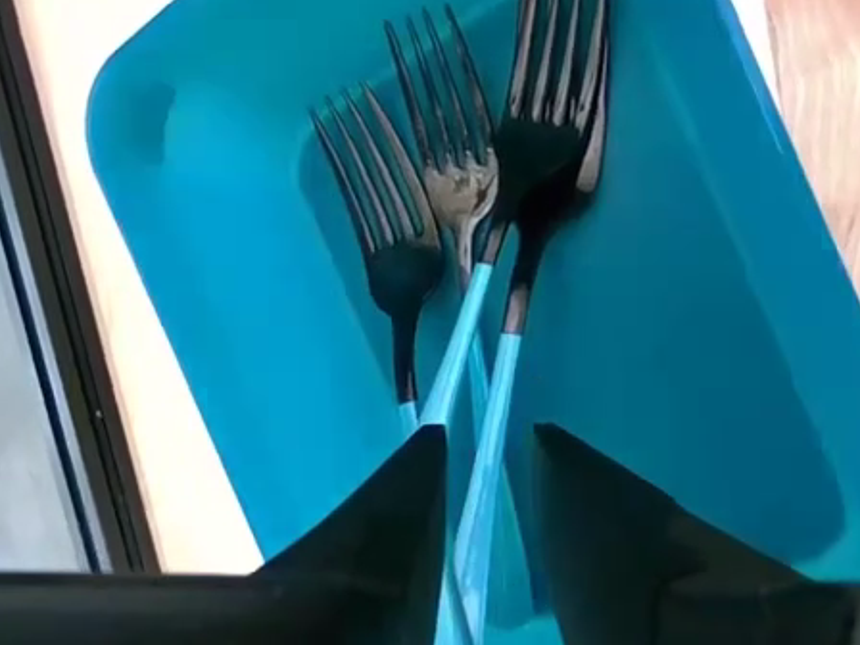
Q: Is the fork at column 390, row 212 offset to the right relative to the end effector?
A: No.
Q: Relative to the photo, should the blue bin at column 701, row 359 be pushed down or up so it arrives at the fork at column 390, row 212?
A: Up.
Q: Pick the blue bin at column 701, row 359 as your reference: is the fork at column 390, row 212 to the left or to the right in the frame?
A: Left.
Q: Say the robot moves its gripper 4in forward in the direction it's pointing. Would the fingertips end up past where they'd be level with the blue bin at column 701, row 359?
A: Yes.
